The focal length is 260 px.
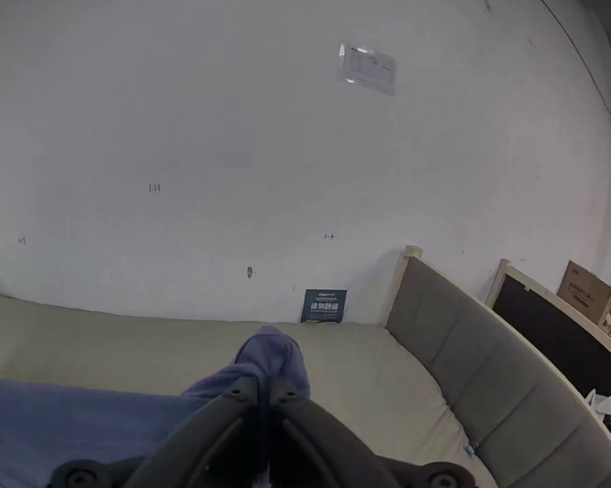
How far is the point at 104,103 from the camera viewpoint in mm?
576

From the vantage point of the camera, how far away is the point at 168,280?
81.4 centimetres

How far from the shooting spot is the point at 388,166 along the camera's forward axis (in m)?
0.899

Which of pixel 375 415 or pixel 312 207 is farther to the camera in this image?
pixel 312 207

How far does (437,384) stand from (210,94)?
1135 millimetres

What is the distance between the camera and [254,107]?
0.727m

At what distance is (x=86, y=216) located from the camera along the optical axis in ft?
2.172

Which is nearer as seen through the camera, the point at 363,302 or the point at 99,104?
the point at 99,104

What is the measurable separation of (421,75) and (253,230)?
0.895 metres

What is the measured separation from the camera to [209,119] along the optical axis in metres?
0.703

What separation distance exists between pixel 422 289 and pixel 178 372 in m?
0.836

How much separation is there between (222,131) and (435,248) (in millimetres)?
973

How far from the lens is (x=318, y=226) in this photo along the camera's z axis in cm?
90.1

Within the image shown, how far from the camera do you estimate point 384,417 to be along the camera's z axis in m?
0.551

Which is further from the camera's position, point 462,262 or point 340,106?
point 462,262

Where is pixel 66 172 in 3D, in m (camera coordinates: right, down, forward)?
(-0.803, -0.279, 0.595)

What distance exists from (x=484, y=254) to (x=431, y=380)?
2.791 feet

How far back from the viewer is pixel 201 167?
0.741 metres

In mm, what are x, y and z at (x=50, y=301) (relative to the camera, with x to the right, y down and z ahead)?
(-1060, 215, 680)

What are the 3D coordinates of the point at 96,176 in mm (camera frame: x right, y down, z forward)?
(-681, -250, 639)

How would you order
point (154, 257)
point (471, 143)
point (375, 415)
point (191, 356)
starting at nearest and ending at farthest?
point (375, 415), point (191, 356), point (154, 257), point (471, 143)

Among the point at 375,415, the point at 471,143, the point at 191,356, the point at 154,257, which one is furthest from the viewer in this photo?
the point at 471,143

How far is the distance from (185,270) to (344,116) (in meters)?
0.764
